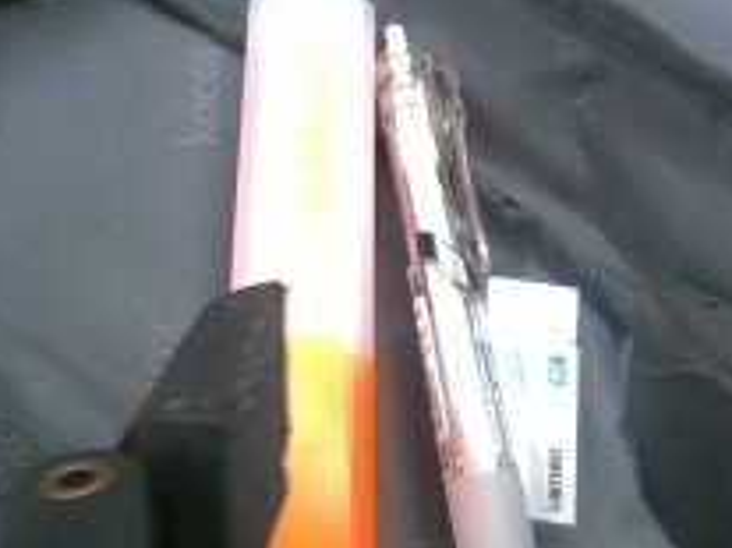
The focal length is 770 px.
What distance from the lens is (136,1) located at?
176mm

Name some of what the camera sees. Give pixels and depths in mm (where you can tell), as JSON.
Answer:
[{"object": "orange-and-pink highlighter", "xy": [305, 228], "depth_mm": 133}, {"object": "small white label", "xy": [542, 404], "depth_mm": 129}, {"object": "clear pen", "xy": [447, 298]}]

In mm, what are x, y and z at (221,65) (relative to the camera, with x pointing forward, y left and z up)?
(169, 31, 45)

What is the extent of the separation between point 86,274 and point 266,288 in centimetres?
6.2

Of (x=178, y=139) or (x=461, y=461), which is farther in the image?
(x=178, y=139)

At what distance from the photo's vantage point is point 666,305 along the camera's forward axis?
0.091 meters

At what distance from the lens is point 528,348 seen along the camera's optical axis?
0.133 metres

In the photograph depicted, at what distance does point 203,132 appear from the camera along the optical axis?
16.2cm

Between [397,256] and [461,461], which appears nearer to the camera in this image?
[461,461]

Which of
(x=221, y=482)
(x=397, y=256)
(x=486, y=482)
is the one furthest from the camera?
(x=397, y=256)

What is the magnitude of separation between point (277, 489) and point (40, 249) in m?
0.086

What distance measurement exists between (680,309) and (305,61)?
8.6cm

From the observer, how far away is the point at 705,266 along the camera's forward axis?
14.4 centimetres

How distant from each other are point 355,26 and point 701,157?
0.230 ft

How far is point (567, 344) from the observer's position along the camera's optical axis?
134 millimetres

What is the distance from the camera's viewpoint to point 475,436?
120 millimetres

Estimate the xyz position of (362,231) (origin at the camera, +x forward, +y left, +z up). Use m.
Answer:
(0.135, 0.001, 0.007)

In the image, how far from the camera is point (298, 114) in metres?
0.141
